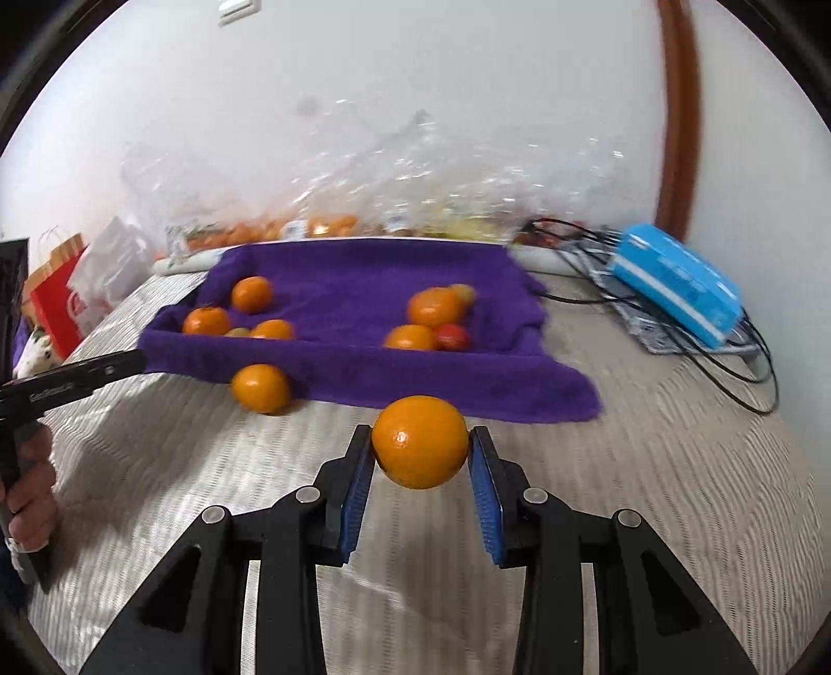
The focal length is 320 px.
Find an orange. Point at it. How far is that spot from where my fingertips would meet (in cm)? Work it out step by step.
Where the fingertips would meet: at (424, 441), depth ≈ 12.9 cm
Orange: at (419, 442), depth ≈ 10.3 cm
Forward = object depth − fingertip depth = 10.3 − 12.9 = -2.6 cm
Right of the fingertips ≈ -0.2 cm
Down from the fingertips ≈ -0.7 cm
Straight-line distance = √(forward² + right² + down²) = √((-2.6)² + (-0.2)² + (-0.7)²) = 2.7 cm
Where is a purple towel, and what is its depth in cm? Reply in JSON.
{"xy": [364, 281], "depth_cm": 33.6}
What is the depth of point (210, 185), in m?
0.422
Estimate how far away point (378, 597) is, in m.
0.110
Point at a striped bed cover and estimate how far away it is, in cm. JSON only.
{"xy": [649, 468], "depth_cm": 15.4}
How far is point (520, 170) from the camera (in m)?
0.419
